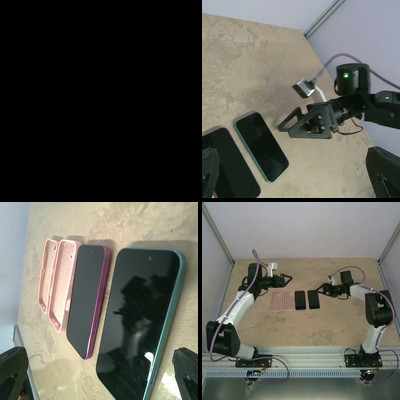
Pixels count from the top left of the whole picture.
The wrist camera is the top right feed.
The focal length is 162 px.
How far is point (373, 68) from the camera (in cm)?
69.3
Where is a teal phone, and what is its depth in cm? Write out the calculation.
Position in the image: (261, 145)
Edge pixels: (245, 117), (279, 175)
Size in the image = √((279 − 245)² + (175 − 117)²) = 67 px
True size ≈ 14.3 cm
Depth = focal length × true size / size in the image = 162 × 14.3 / 67 = 34.6 cm
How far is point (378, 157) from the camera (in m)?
0.081
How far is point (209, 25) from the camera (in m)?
0.427
